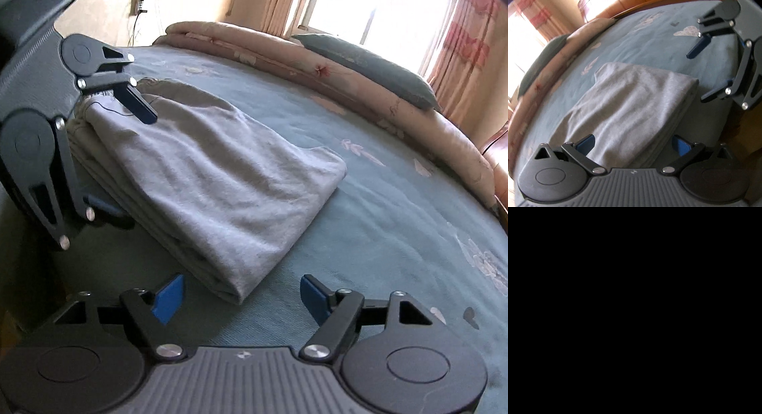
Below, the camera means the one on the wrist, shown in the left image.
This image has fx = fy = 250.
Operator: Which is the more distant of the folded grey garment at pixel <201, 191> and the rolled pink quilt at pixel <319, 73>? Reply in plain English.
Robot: Comparing how far the folded grey garment at pixel <201, 191> and the rolled pink quilt at pixel <319, 73> are from the camera, the farther is the rolled pink quilt.
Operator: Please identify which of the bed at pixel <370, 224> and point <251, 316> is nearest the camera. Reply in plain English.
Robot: Depth-wise, of the bed at pixel <370, 224> and point <251, 316>, the nearer is point <251, 316>.
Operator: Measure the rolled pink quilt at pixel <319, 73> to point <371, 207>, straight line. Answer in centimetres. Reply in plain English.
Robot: The distance from the rolled pink quilt at pixel <319, 73> to point <371, 207> is 79.5 cm.
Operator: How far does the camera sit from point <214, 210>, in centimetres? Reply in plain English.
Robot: Point <214, 210> sits 19.9 cm from the camera.
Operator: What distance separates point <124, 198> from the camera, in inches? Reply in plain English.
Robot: Point <124, 198> sits 8.2 in from the camera.
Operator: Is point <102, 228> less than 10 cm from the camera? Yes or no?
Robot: No
